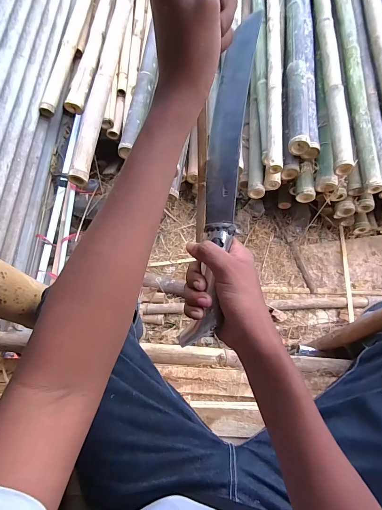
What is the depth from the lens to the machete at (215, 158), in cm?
33.0
